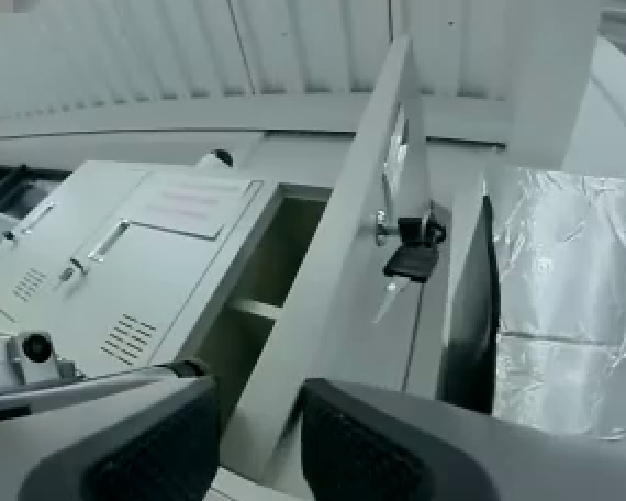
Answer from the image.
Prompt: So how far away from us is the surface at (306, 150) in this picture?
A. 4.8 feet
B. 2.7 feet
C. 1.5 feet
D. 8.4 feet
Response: A

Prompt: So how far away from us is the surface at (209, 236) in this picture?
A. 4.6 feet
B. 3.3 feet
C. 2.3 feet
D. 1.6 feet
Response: D

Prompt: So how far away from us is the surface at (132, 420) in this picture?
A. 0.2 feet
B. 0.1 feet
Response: A

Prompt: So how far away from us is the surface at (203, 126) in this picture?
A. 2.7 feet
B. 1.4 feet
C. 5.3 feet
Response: C

